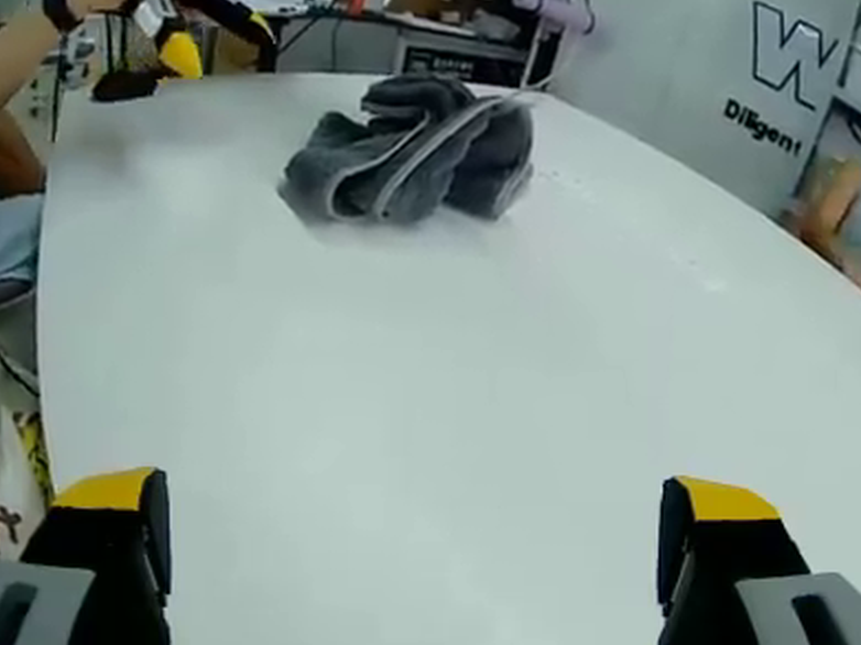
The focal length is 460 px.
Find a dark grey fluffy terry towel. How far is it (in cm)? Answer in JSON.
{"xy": [437, 144], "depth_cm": 39.8}
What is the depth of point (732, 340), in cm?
38.0
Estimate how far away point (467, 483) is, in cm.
21.2
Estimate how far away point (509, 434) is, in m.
0.244
